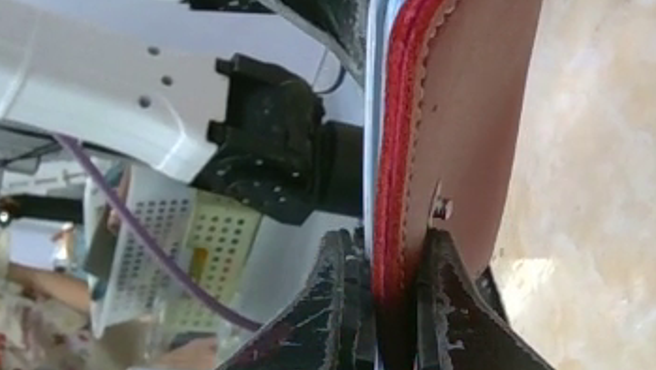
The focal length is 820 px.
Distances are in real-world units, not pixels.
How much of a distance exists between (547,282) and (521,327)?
0.103 ft

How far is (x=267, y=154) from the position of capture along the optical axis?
0.493m

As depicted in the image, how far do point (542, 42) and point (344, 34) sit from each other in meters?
0.269

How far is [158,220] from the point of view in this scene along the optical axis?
3.193 ft

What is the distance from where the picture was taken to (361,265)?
12.1 cm

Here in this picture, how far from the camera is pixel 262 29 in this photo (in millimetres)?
834

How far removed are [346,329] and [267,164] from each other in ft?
1.323

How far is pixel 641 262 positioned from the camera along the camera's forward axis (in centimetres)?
32.3

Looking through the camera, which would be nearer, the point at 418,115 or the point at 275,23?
the point at 418,115

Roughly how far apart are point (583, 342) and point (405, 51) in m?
0.287

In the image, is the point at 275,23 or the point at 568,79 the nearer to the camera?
the point at 568,79

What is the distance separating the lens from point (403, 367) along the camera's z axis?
0.113 metres

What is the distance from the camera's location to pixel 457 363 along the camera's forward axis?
8.6cm

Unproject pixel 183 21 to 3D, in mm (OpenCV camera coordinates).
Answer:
(-142, -164, 822)

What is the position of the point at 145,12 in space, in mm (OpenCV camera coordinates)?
(-176, -170, 810)

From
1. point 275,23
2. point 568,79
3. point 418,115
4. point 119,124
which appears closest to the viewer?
point 418,115

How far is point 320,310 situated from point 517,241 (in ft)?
1.101

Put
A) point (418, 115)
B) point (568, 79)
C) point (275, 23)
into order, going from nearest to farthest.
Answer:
point (418, 115) → point (568, 79) → point (275, 23)

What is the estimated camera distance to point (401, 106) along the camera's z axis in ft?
0.350

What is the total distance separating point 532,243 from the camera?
408 mm

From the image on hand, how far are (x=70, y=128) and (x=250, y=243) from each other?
544 mm

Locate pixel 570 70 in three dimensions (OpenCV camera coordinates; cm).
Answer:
(12.3, -5.8, 39.9)
